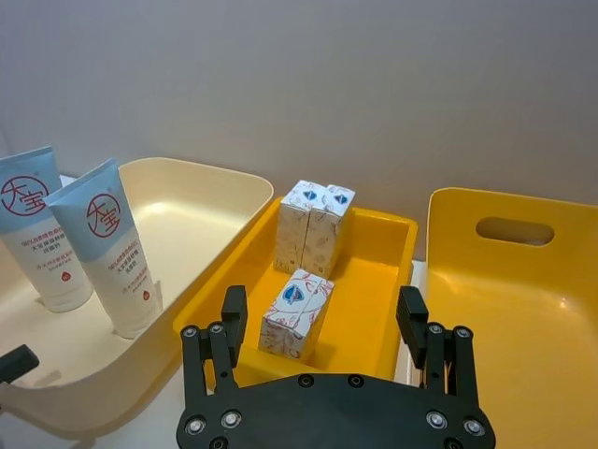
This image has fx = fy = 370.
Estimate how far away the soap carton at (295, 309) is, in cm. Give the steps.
Physical span ≈ 6.7 cm
Edge pixels: (281, 355), (308, 273)
Span in the image = √((308 − 281)² + (355 − 273)²) = 86 px
Depth = focal length × physical span / span in the image = 370 × 6.7 / 86 = 28.8 cm
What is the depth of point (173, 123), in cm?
52.8
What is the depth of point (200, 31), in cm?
43.8
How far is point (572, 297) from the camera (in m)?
0.414
